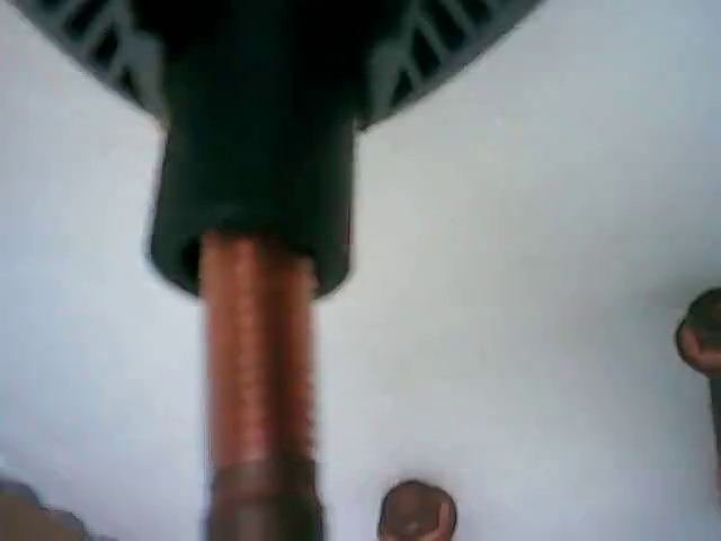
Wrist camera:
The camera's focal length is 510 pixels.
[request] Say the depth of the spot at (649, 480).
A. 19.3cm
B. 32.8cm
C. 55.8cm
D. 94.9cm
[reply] A.
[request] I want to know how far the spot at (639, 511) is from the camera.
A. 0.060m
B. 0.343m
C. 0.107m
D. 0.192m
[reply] D.
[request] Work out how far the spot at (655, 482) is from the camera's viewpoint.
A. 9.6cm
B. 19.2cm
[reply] B.
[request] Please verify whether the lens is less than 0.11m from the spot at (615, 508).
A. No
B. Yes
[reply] A.
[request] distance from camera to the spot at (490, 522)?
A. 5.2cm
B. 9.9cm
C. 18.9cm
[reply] C.
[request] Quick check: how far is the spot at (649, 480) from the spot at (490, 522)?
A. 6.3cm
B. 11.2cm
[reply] A.
